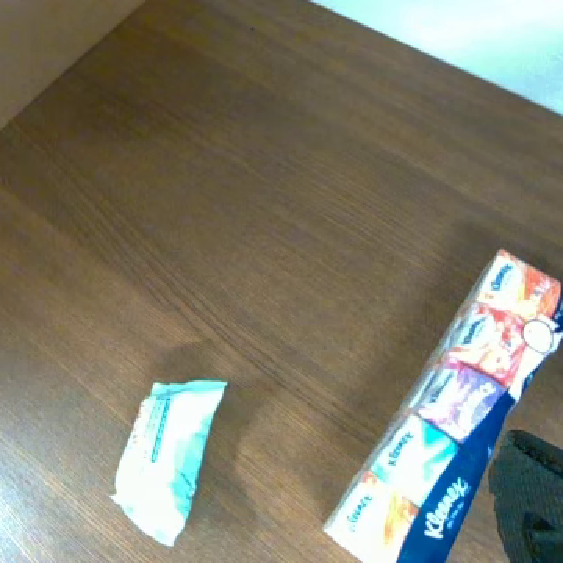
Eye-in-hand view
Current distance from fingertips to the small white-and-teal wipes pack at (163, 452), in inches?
12.4in
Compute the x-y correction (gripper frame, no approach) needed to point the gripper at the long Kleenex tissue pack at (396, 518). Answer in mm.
Right: 103mm / down: 226mm
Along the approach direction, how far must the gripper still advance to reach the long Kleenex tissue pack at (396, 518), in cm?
17.0cm
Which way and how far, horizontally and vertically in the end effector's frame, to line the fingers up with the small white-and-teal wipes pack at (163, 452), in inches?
Left: 2.5in / down: 8.5in
